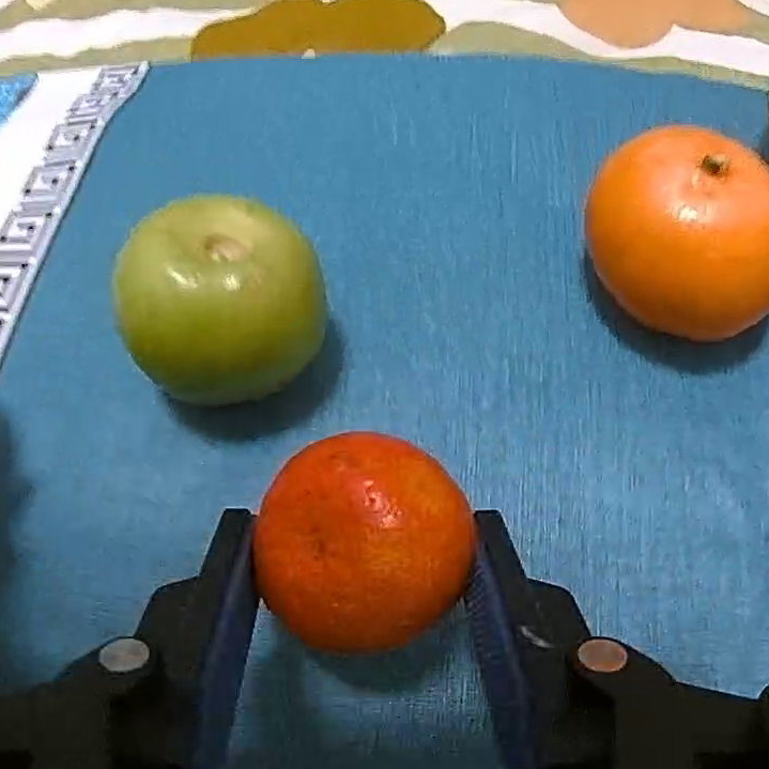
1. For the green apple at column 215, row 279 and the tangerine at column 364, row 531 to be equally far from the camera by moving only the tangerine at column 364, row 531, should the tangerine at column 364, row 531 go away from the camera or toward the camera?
Away from the camera
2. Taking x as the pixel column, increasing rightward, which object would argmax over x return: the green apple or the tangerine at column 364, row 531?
The tangerine
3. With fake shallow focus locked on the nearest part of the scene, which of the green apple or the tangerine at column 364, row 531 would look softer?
The green apple
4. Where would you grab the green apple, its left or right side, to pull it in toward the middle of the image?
Right
